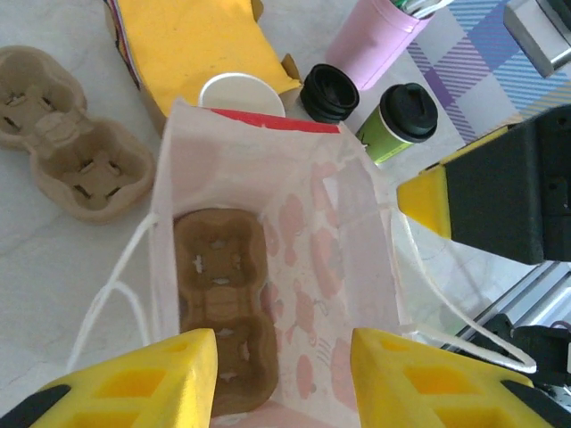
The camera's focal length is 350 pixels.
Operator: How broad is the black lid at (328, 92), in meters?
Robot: 0.088 m
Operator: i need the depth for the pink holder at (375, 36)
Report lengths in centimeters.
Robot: 51.4 cm
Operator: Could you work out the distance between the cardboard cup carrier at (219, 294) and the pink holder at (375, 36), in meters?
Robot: 0.429 m
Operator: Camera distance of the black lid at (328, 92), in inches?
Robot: 21.5 in
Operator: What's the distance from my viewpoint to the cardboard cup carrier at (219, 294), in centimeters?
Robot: 37.7 cm
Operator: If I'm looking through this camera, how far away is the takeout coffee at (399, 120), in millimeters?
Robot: 461 mm
